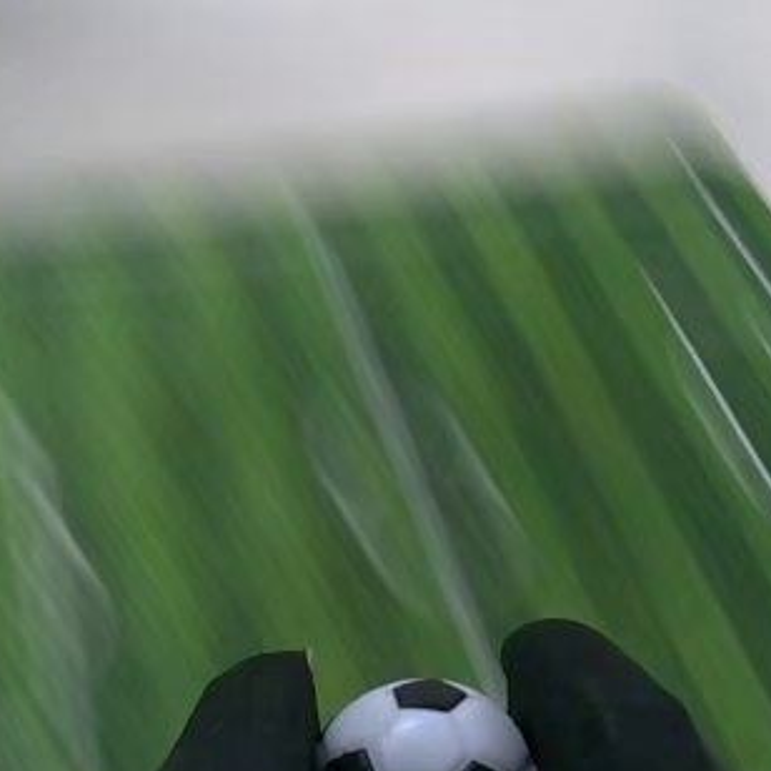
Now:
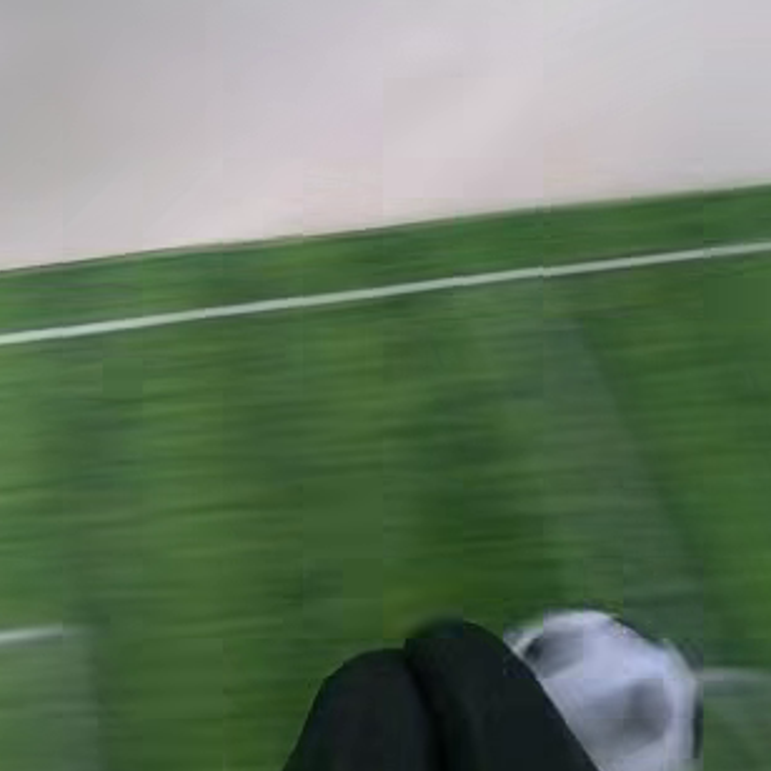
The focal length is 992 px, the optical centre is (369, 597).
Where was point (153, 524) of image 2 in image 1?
[87, 408]
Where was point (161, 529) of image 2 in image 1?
[92, 411]
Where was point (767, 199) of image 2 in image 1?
[496, 203]
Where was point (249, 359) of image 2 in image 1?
[148, 310]
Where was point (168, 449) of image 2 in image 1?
[96, 364]
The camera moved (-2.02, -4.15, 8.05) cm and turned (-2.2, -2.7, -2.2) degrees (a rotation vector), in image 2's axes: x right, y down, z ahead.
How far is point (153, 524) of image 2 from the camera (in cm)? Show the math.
In image 1: (87, 408)
Lens distortion: small
Corrected for the turn = (87, 408) rotated by (2.2, 2.7, 2.2) degrees = (143, 361)
Disparity in y = 361 - 524 = -163 px
Pixels from centre = 361 - 597 = -236 px
Depth = (focal length * move down - pixels from centre * move ahead) / disparity = (992 * (-4.15) - (-236) * 8.05) / (-163) = (-4116.8 - (-1899.8)) / (-163) = -2217 / (-163) = 13.6 cm
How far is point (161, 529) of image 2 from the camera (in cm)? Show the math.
In image 1: (92, 411)
Lens distortion: small
Corrected for the turn = (92, 411) rotated by (2.2, 2.7, 2.2) degrees = (148, 364)
Disparity in y = 364 - 529 = -165 px
Pixels from centre = 364 - 597 = -233 px
Depth = (focal length * move down - pixels from centre * move ahead) / disparity = (992 * (-4.15) - (-233) * 8.05) / (-165) = (-4116.8 - (-1875.65)) / (-165) = -2241.15 / (-165) = 13.6 cm
